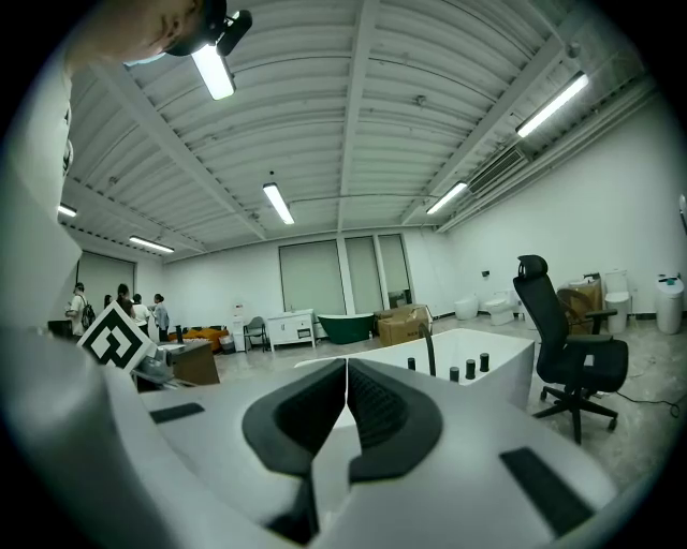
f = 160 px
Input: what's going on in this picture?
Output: it's a fisheye view past a gripper into a big white room with bathroom fixtures, some furniture, cardboard boxes and a few people standing at the far left.
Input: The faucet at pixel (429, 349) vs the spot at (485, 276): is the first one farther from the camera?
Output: No.
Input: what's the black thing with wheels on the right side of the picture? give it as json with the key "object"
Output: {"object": "office chair"}
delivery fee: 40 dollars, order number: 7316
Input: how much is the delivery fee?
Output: the delivery fee is 40 dollars.
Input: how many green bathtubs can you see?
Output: there is one green bathtub.
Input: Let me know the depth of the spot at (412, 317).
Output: 2.63m.
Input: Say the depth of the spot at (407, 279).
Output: 4.43m.
